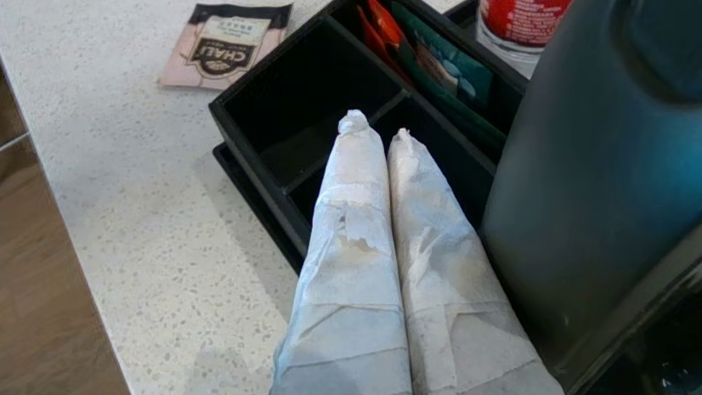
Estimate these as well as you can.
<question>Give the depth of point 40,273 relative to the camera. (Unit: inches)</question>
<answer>50.1</answer>
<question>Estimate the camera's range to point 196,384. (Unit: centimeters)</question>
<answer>27.6</answer>
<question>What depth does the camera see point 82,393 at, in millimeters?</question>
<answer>1102</answer>
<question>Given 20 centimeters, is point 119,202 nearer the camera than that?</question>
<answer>no</answer>
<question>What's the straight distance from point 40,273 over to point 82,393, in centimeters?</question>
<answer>33.7</answer>
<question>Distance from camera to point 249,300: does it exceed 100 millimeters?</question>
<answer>yes</answer>
